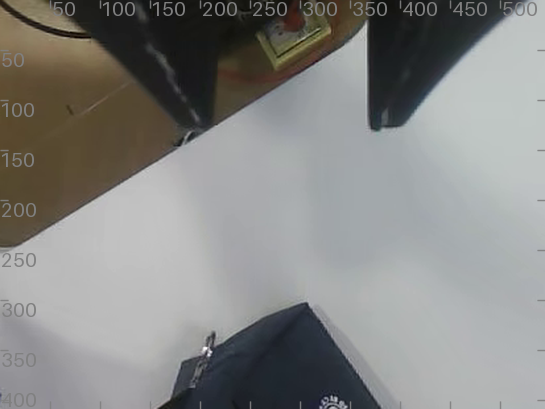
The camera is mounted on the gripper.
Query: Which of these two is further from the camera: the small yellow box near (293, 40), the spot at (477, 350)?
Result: small yellow box near (293, 40)
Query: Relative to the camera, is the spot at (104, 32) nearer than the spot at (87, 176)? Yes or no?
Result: yes
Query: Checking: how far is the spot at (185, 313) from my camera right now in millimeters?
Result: 508
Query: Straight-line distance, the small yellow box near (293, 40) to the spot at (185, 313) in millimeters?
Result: 780
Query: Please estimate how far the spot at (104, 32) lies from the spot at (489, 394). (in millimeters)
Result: 453
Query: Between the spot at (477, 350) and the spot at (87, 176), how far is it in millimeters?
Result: 1028
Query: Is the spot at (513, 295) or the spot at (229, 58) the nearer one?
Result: spot at (513, 295)
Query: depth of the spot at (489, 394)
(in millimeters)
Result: 469
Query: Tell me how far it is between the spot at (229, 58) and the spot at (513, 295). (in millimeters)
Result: 894
